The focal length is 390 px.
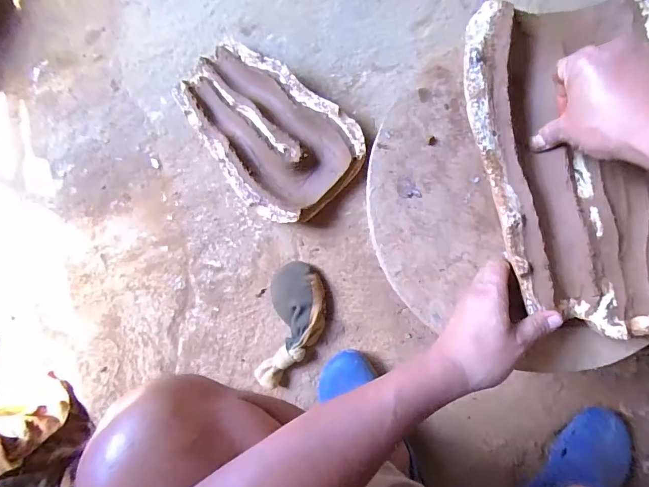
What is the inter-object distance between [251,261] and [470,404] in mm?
476

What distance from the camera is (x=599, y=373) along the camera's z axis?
0.653 metres

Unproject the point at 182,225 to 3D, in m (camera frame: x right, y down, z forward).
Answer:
(-0.263, -0.034, 0.750)

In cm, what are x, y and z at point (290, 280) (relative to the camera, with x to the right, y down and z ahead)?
(-5.7, 6.4, 68.0)

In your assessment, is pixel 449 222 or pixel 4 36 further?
pixel 4 36

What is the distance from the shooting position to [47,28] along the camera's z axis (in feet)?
2.610

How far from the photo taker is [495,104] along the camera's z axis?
374mm

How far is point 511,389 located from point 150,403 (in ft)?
1.984

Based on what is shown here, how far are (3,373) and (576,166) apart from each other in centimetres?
96.5

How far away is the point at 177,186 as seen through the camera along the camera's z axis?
758 mm

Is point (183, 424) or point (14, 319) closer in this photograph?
point (183, 424)

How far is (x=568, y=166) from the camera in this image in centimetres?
38.2

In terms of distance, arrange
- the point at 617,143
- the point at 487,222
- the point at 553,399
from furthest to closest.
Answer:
1. the point at 553,399
2. the point at 487,222
3. the point at 617,143

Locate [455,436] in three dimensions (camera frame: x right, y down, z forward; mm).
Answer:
(233, 342, 666)

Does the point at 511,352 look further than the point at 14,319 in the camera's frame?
No

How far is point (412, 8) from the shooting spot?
29.34 inches

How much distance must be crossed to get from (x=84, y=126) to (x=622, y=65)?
2.787 ft

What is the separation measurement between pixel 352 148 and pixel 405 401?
461 mm

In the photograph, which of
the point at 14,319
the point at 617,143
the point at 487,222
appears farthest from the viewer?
the point at 14,319

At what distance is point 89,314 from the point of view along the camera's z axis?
0.753m

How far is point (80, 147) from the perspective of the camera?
0.775 metres

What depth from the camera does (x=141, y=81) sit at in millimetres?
775

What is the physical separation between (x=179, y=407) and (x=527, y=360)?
36.0 cm
